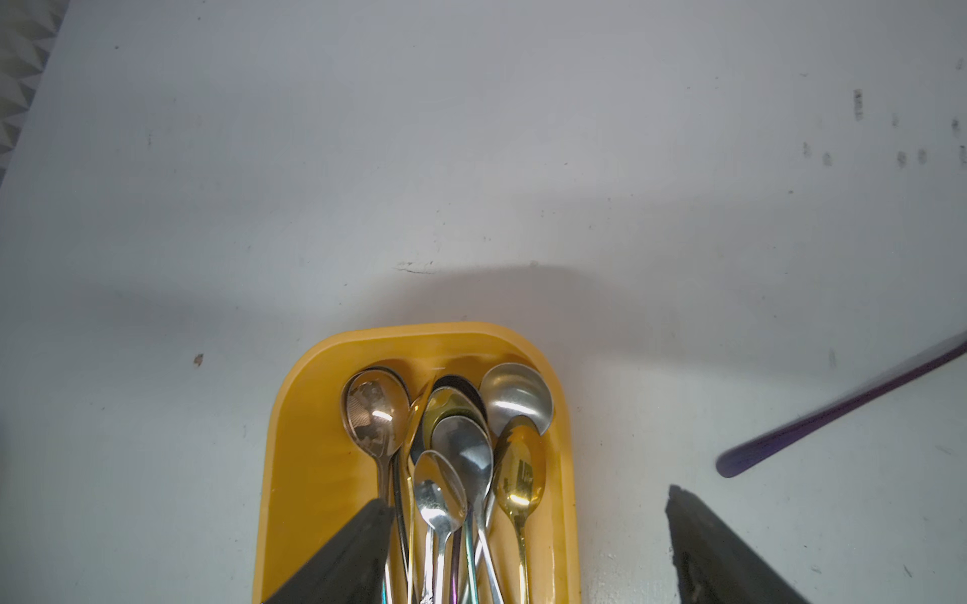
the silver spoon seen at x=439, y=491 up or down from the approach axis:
down
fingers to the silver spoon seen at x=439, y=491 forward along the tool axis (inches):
2.5
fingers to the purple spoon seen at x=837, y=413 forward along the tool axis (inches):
3.5
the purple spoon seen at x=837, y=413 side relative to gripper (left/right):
right
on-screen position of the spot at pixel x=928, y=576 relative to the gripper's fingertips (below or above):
below
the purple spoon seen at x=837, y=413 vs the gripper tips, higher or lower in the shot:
higher
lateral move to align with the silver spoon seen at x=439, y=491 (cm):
left by 3.9
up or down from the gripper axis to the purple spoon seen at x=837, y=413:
down
